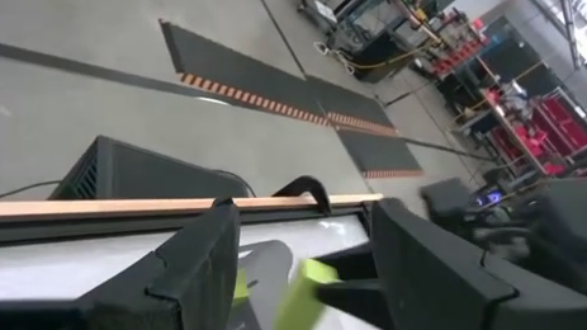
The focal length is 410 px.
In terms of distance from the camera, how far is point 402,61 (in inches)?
174.99

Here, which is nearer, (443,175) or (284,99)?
(284,99)

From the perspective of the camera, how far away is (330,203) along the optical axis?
2.277 feet

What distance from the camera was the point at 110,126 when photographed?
1.605 metres

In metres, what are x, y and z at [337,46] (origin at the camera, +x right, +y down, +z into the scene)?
(0.452, -1.229, 4.222)

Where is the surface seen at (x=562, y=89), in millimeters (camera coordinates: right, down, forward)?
(3146, -892, 4927)

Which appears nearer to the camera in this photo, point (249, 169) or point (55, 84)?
point (55, 84)

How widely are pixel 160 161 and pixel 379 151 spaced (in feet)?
9.083

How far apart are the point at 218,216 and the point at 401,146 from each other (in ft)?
13.367

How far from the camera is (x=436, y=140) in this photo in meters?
5.033

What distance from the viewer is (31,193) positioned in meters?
1.233

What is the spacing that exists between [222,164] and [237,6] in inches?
67.26

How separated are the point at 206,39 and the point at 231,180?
1.641 meters

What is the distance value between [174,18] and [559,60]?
456.6 centimetres

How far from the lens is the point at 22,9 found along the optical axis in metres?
1.599

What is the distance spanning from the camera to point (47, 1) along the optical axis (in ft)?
5.646

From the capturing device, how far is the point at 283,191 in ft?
2.310

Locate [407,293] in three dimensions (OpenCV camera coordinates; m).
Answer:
(0.023, 0.026, 0.087)

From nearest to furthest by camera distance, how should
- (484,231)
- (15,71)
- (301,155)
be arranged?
(484,231)
(15,71)
(301,155)

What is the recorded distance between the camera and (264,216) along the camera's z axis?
0.585 meters

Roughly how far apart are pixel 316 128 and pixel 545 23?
365.4 cm

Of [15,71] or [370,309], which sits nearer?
[370,309]

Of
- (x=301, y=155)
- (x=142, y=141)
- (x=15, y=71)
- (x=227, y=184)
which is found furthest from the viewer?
(x=301, y=155)
